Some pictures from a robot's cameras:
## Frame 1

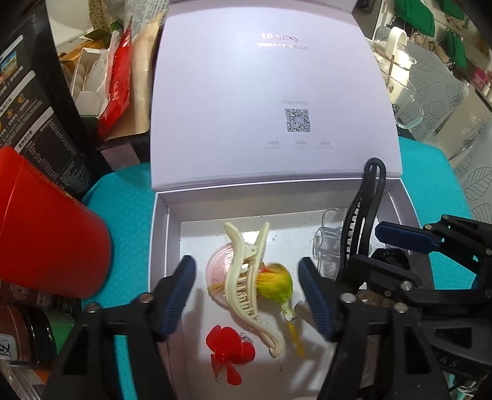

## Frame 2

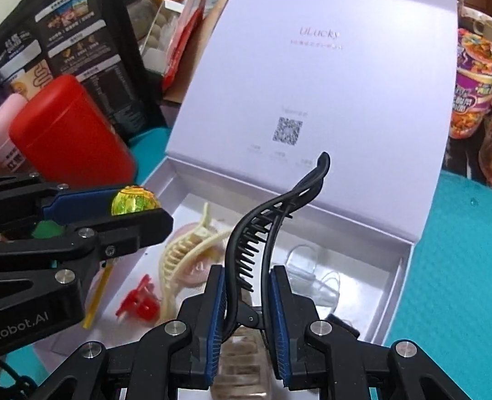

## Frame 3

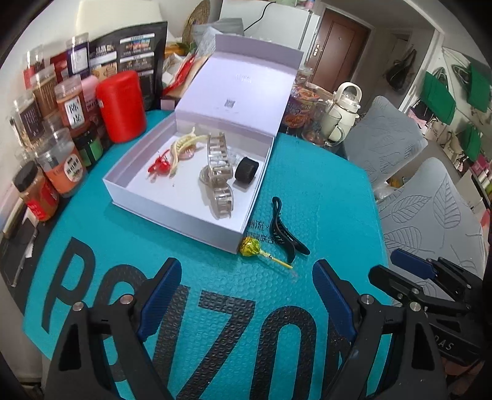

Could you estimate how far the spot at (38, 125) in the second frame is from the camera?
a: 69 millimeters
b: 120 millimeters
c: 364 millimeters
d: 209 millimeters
d: 209 millimeters
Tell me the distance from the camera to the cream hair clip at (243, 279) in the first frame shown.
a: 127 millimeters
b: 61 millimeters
a: 127 millimeters
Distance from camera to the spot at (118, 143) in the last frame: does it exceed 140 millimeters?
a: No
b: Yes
b: Yes
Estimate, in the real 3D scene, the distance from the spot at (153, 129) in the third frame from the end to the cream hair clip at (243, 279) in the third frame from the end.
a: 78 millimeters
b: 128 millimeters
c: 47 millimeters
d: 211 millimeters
b: 128 millimeters
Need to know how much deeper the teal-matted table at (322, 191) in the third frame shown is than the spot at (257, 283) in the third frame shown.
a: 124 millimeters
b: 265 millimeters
a: 124 millimeters
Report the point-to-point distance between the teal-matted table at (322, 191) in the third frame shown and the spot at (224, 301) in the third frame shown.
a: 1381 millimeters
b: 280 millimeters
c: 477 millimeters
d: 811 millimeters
b: 280 millimeters
